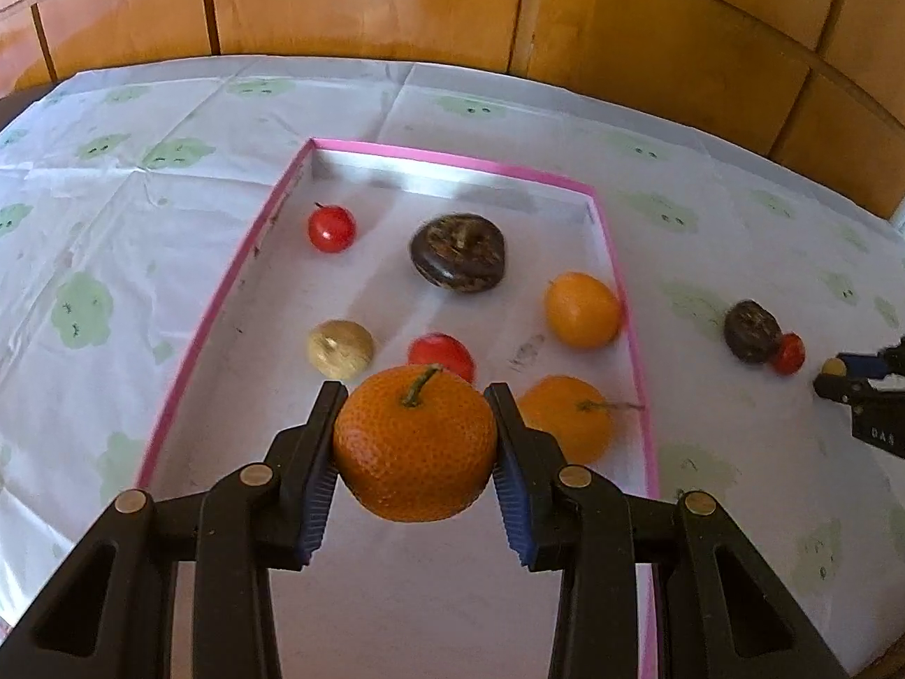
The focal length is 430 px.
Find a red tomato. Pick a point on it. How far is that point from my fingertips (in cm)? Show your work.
Where the fingertips would meet: pixel (411, 391), depth: about 13.1 cm
Red tomato: pixel (442, 349), depth: about 17.2 cm
Forward = object depth - fingertip depth = 17.2 - 13.1 = 4.1 cm
Right of the fingertips: about 1.2 cm
Down from the fingertips: about -0.7 cm
Distance = sqrt(forward^2 + right^2 + down^2) = sqrt(4.1^2 + 1.2^2 + (-0.7)^2) = 4.3 cm
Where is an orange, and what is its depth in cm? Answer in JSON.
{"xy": [414, 440], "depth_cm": 8.2}
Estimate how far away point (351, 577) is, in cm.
13.0
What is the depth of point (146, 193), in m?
0.27
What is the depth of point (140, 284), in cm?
21.4
